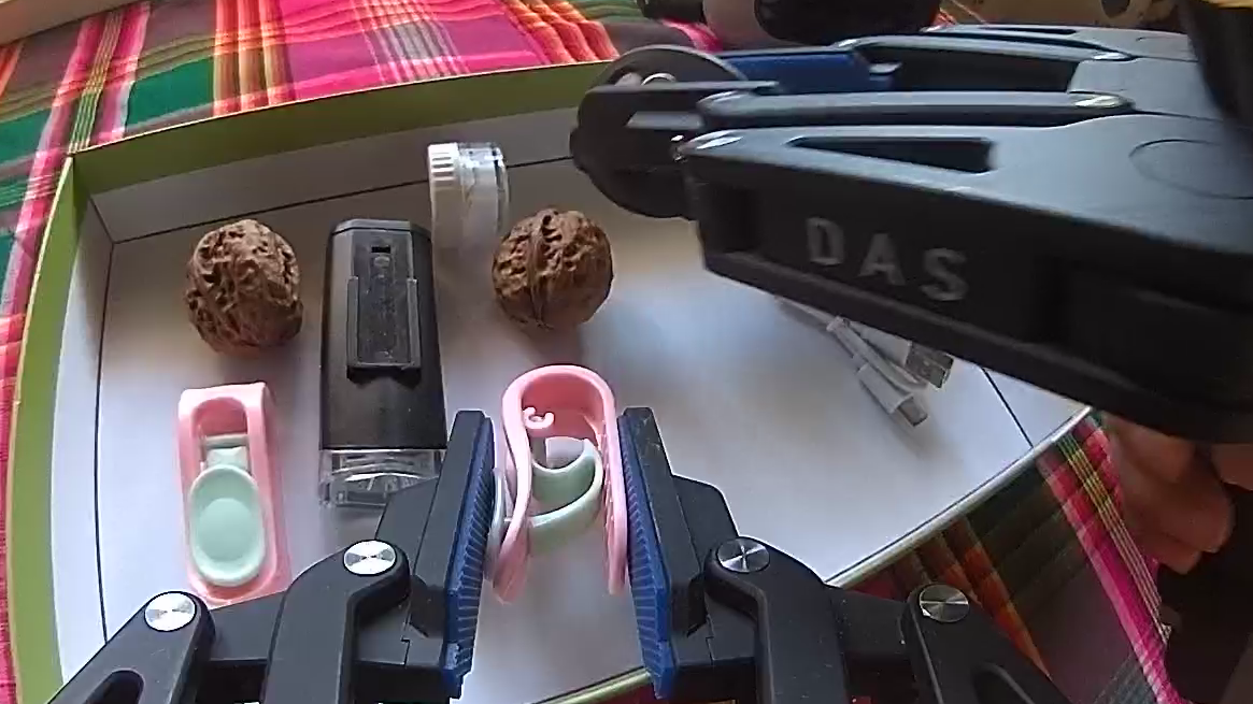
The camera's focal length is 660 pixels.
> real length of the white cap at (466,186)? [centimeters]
~2.8 cm
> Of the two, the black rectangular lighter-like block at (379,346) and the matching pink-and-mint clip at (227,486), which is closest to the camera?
the matching pink-and-mint clip
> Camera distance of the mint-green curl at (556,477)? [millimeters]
~108 mm
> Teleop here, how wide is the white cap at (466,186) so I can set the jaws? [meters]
~0.018 m
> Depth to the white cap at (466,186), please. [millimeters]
~157 mm
